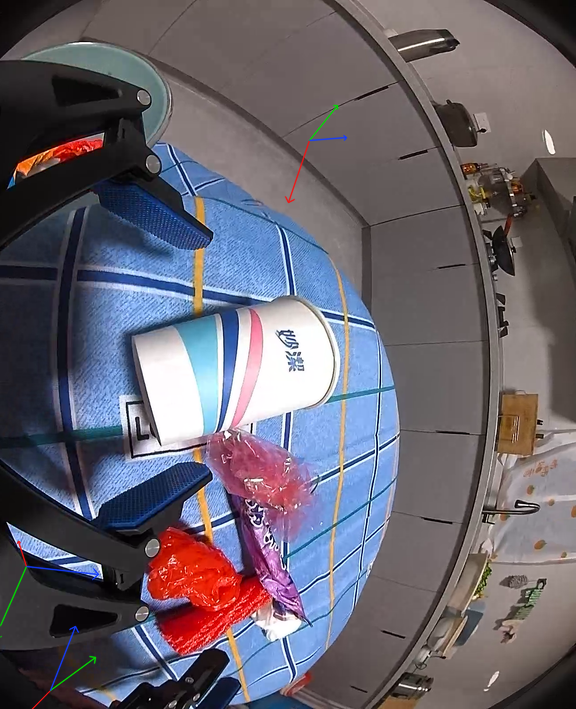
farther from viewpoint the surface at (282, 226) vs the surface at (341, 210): The surface at (341, 210)
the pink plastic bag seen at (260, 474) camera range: 132 millimeters
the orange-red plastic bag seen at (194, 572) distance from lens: 106 millimeters
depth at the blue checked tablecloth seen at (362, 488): 309 millimeters
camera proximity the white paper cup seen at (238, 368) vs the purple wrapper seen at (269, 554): The white paper cup
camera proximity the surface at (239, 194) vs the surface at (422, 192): The surface at (239, 194)
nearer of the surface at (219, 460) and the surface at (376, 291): The surface at (219, 460)
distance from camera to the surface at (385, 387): 343 millimeters
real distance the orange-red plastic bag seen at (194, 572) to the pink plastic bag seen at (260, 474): 70 millimeters
